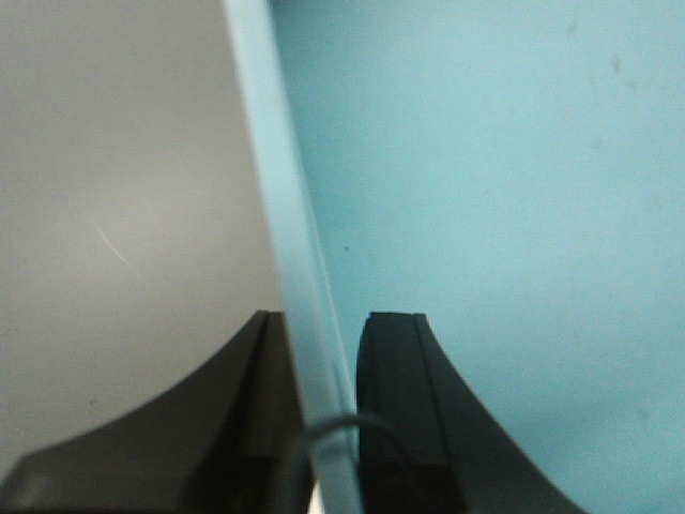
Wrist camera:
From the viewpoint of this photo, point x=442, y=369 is 9.1 centimetres away.
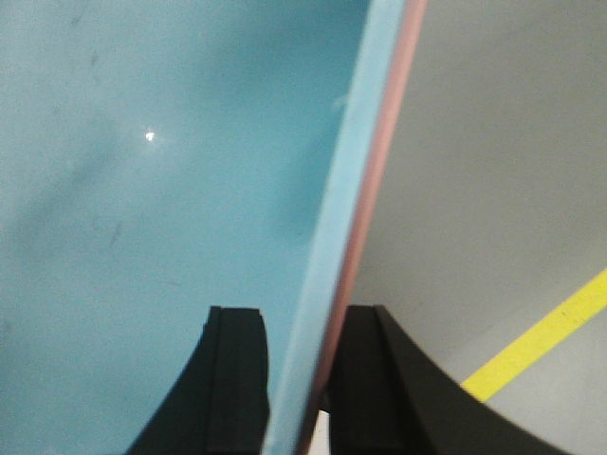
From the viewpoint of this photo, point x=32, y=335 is 20.6 centimetres away.
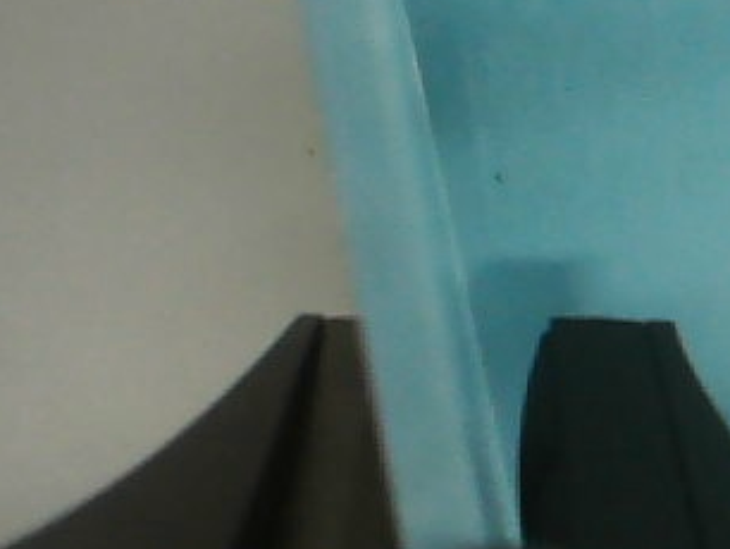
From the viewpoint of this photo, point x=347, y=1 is 16.8 centimetres away.
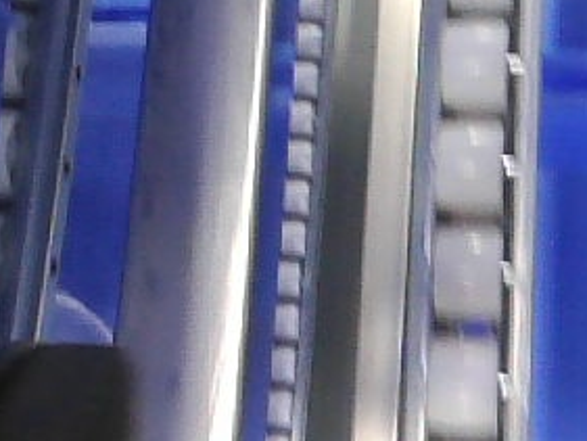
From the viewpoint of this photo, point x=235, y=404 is 28.5 centimetres away.
